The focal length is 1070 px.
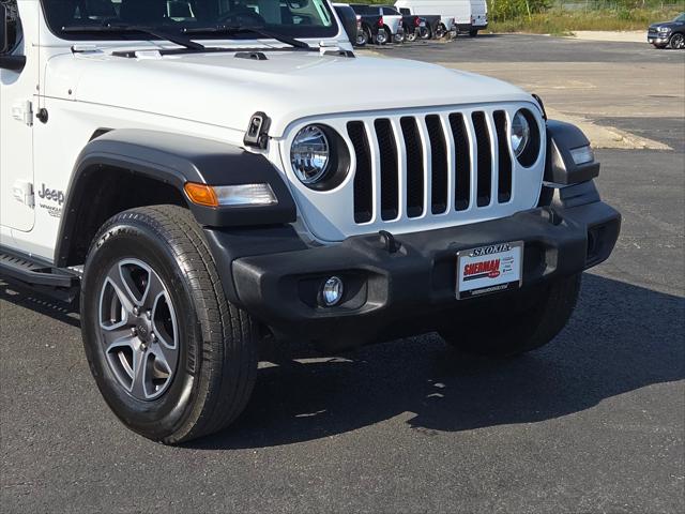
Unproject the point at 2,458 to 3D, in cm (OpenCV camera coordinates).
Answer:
(-128, 76, 404)

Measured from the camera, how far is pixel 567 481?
395 cm

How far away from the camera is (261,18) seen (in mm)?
5551

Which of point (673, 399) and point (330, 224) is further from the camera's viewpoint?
point (673, 399)

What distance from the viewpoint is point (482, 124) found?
4293 millimetres

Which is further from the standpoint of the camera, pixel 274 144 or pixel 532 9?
pixel 532 9

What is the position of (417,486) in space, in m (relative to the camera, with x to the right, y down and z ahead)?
(0.27, 0.83, 3.87)

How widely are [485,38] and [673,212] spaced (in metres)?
45.0

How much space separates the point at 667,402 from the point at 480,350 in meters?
0.93

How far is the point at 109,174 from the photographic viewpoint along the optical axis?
4.34 metres

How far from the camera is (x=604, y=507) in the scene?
3.76 metres

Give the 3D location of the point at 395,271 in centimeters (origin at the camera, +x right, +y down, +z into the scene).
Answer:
(19, 5, 374)

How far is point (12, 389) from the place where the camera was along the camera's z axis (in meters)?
4.75

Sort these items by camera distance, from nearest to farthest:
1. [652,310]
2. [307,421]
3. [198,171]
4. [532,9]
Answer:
[198,171] → [307,421] → [652,310] → [532,9]

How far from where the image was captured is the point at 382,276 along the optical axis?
3740 mm

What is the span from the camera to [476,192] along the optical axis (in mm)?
4258

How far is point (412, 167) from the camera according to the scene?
4.07 m

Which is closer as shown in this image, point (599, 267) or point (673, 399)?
point (673, 399)

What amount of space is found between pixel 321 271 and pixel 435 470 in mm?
921

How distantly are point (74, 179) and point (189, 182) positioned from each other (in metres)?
0.86

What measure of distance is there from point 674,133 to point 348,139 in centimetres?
1202

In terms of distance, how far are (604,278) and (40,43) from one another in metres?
3.83

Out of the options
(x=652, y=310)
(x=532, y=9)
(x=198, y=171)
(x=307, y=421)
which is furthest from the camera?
(x=532, y=9)
